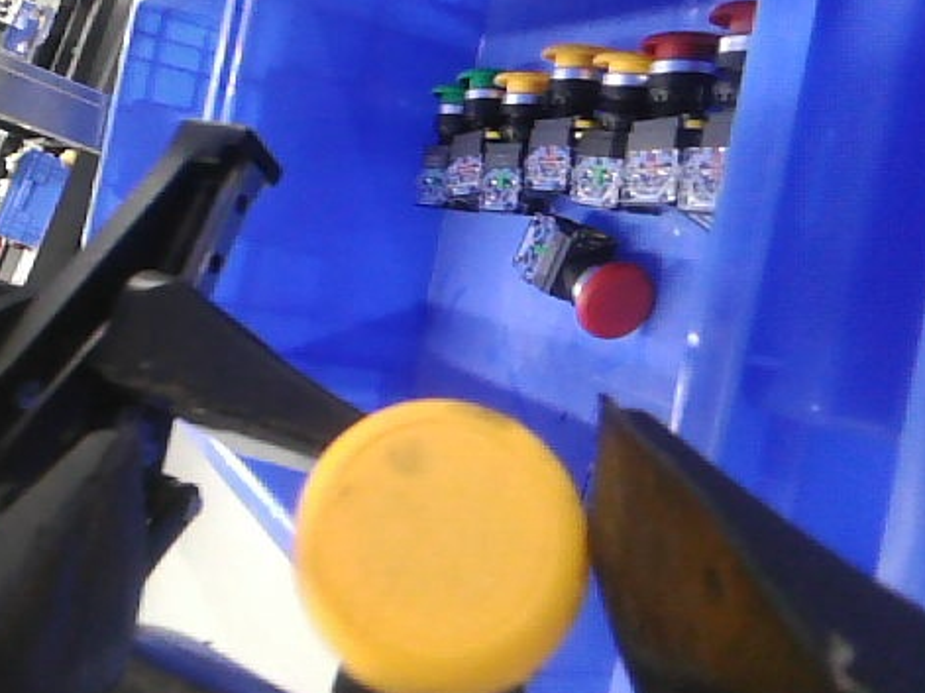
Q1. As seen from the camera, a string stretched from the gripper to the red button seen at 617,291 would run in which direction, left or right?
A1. Right

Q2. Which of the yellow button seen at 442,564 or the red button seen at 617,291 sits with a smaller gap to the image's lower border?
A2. The yellow button

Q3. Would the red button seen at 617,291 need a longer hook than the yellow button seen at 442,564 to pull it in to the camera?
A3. Yes

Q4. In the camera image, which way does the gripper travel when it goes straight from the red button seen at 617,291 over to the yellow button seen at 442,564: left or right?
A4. Left

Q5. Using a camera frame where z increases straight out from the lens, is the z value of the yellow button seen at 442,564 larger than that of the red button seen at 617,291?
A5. No

